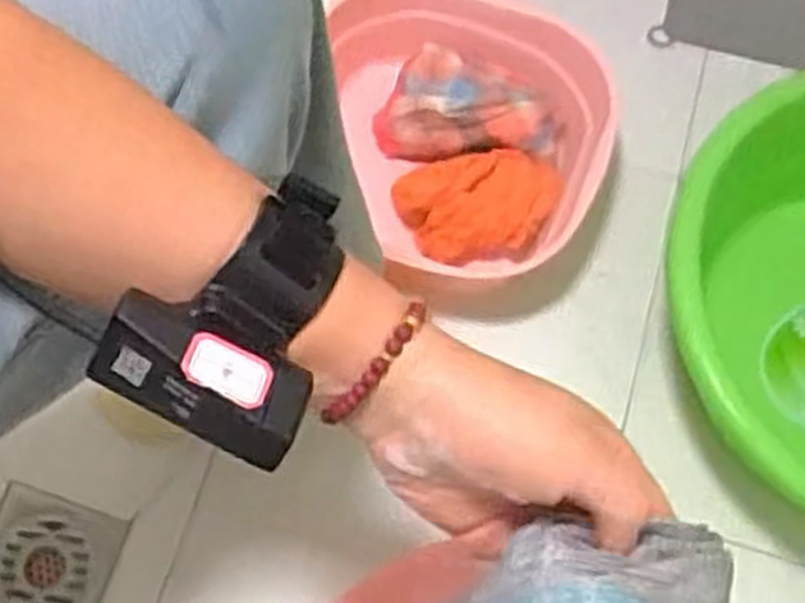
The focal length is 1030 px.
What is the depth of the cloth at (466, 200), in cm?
84.1
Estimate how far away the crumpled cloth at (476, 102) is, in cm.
86.2
